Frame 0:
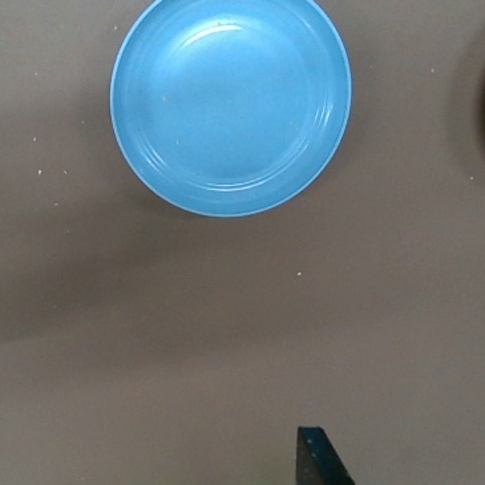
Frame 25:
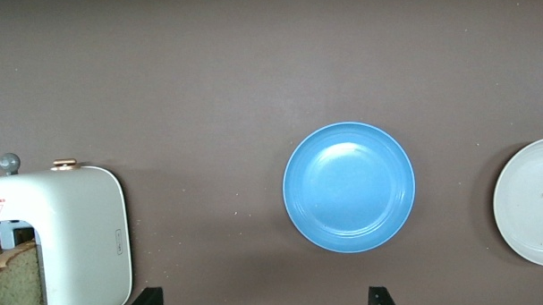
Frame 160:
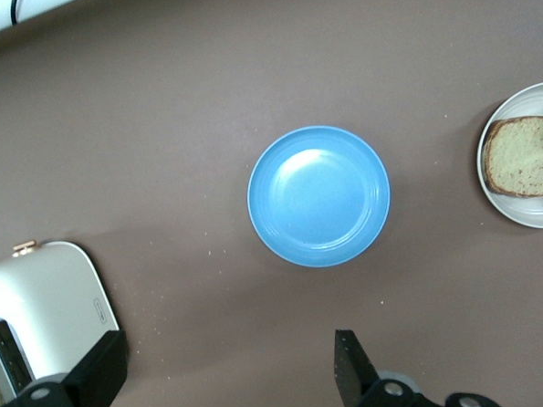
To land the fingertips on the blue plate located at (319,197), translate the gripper 4.1 inches right, 1.6 inches up and 13.8 inches forward.
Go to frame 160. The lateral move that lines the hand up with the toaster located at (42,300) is 9.3 inches left.
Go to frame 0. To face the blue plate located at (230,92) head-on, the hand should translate 2.1 inches right and 6.5 inches up.
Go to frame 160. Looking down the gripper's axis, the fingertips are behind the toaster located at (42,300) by 9.4 inches.
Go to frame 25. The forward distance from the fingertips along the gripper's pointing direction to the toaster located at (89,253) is 10.6 inches.
